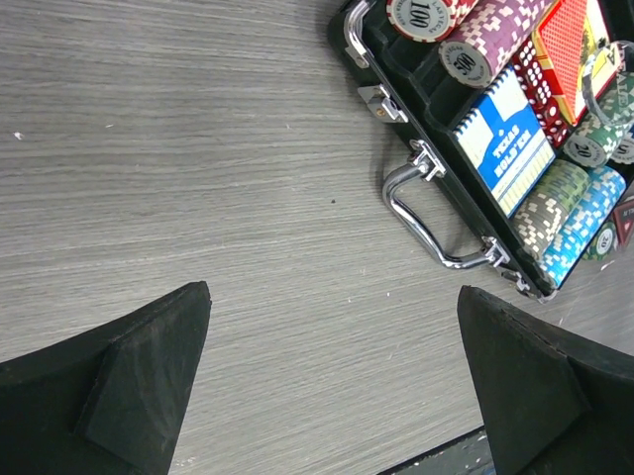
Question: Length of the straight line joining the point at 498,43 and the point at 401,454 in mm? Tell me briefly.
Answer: Roughly 340 mm in a straight line.

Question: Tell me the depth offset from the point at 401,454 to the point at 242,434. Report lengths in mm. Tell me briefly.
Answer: About -87 mm.

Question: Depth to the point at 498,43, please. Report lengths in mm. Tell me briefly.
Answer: About 244 mm.

